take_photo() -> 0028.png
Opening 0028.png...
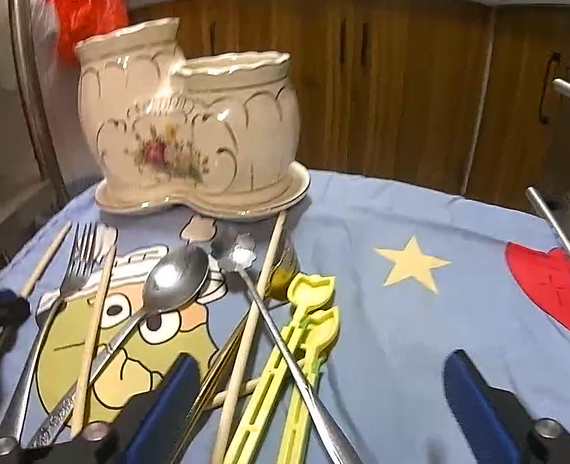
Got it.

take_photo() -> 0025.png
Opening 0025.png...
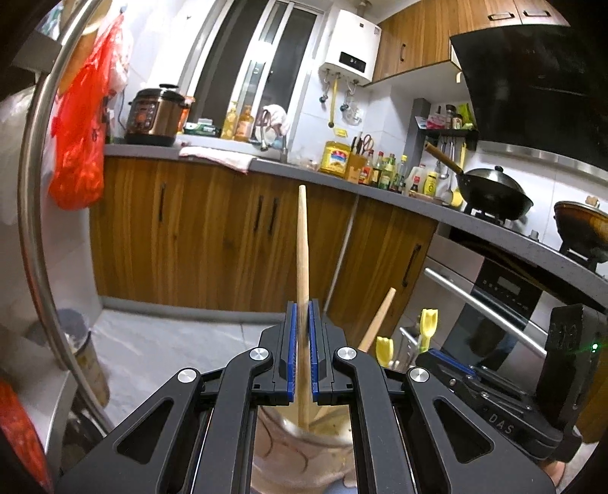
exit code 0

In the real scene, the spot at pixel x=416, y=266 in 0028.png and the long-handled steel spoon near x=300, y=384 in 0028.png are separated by 11.7 centimetres, point to point.
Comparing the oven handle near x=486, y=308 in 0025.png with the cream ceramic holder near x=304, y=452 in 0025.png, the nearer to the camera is the cream ceramic holder.
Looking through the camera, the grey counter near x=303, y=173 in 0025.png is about 91.7 centimetres away.
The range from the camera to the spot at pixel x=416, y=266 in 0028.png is 22.0 centimetres.
